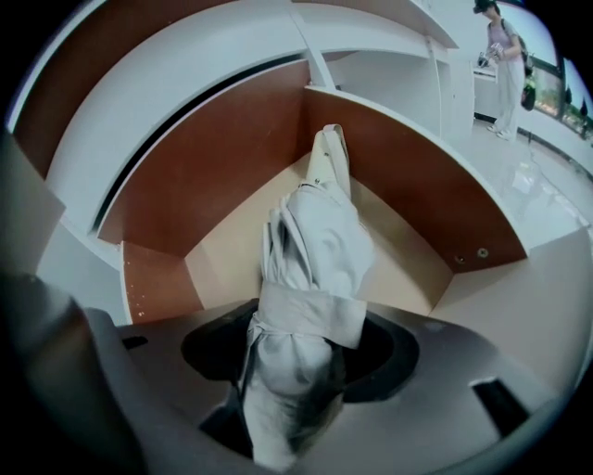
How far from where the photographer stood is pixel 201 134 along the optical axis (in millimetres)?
110

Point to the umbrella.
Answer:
[314,241]

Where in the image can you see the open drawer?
[398,175]
